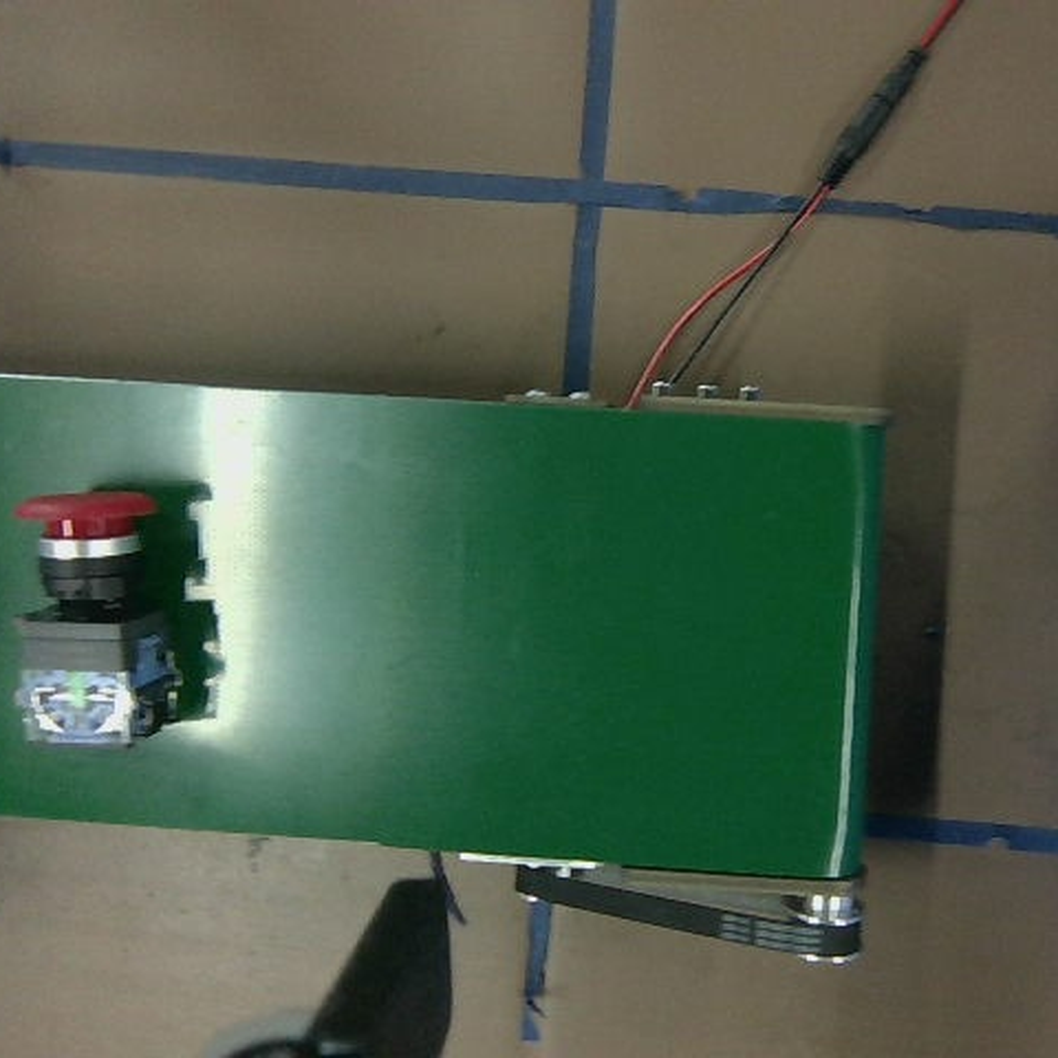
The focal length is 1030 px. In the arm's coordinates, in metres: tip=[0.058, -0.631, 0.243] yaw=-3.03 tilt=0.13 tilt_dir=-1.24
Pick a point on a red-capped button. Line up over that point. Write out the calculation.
Red-capped button: at (80, 516)
Spot straight below the gripper: (733, 710)
Error right in the image ≈ -0.208 m
Error up in the image ≈ 0.069 m
Image right, in the arm's axes = (cos(yaw), sin(yaw)) = (cos(-3.03), sin(-3.03)) = (-0.994, -0.111)
Image up, in the arm's axes = (-sin(yaw), cos(yaw)) = (0.111, -0.994)
Move = error right × image right + error up × image up = -0.208 × (-0.994, -0.111) + 0.069 × (0.111, -0.994) = (0.214, -0.045) m
Target = tip + move = (0.058, -0.631) + (0.214, -0.045) = (0.272, -0.676) m
Distance to move = √(0.214² + (-0.045)²) = 0.219 m
Already lined up (within 0.02 m)? 0.219 ≥ 0.02, so no
